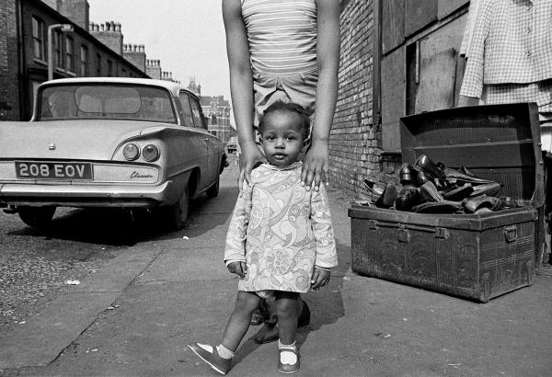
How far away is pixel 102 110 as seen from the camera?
19.2 feet

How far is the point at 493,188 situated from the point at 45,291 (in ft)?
10.9

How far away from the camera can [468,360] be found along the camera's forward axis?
87.8 inches

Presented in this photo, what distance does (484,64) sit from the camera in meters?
4.10

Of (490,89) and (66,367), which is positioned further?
(490,89)

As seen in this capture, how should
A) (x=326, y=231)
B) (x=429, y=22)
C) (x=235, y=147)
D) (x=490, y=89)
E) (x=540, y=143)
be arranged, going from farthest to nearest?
1. (x=235, y=147)
2. (x=429, y=22)
3. (x=490, y=89)
4. (x=540, y=143)
5. (x=326, y=231)

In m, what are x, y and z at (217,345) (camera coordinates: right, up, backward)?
(-0.29, -0.78, -2.41)

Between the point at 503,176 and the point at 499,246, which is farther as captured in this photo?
the point at 503,176

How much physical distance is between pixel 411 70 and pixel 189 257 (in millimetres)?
3803

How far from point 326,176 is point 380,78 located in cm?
517

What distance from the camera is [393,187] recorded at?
11.9ft

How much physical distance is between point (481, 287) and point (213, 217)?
445 centimetres

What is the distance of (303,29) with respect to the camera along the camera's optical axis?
2344 mm

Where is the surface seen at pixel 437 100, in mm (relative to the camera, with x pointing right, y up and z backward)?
(1833, 997, -5465)

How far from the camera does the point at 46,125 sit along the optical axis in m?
4.89

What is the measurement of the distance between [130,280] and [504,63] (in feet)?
11.4

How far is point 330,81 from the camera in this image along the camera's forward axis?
2291 mm

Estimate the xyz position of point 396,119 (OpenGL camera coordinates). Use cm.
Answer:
(161, 93, -641)

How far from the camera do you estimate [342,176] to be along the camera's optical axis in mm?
9172

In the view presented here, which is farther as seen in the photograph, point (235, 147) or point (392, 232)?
point (235, 147)

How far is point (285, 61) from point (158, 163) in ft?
8.84

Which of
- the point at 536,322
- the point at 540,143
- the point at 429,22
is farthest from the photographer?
the point at 429,22

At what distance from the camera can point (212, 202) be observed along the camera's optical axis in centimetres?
857
